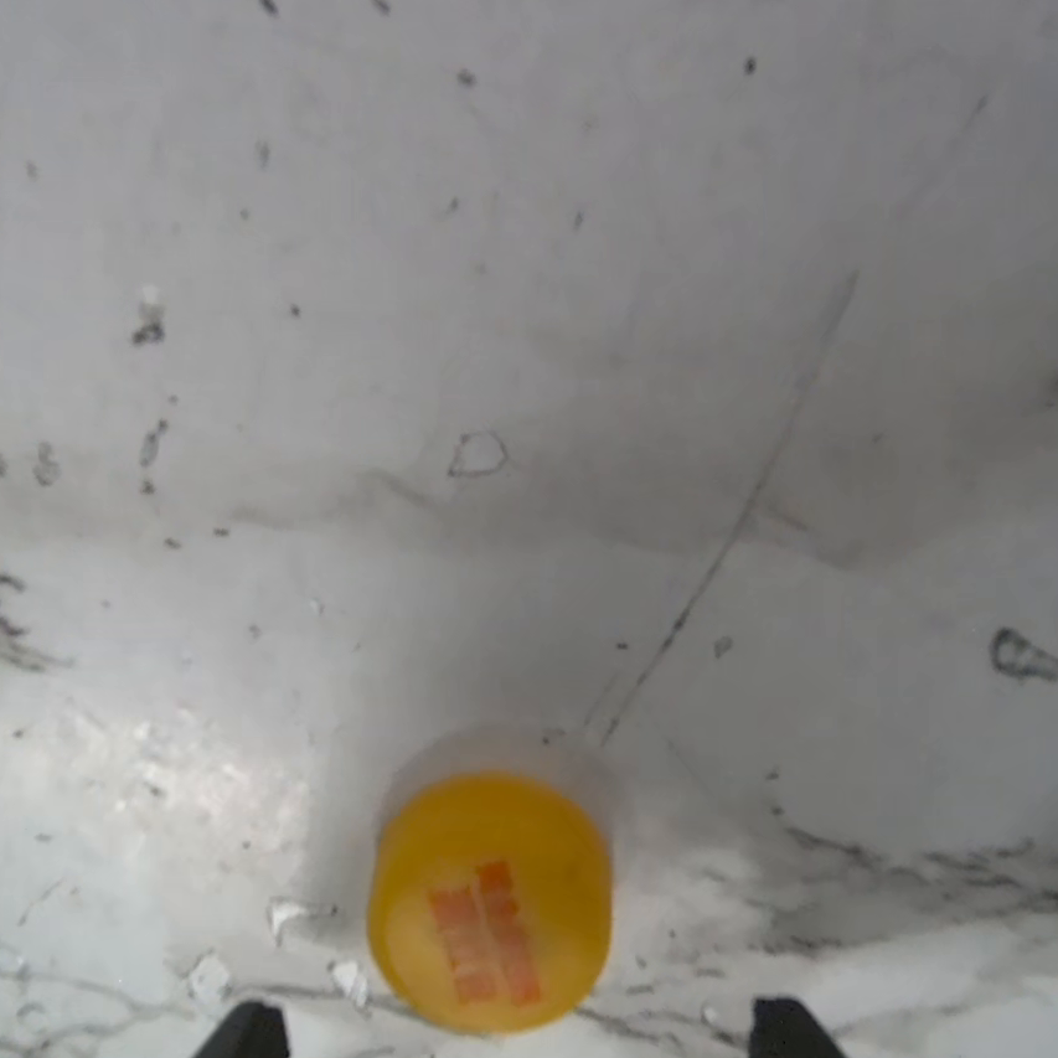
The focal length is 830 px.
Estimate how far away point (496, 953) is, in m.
0.10
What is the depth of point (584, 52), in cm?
7.9
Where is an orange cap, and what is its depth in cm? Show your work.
Location: (489, 899)
Edge pixels: (489, 773), (489, 1032)
Size in pixels = 1032 − 773 = 259 px
Physical size ≈ 2.9 cm
Depth = focal length × physical size / size in pixels = 830 × 2.9 / 259 = 9.3 cm
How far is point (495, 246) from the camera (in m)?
0.08
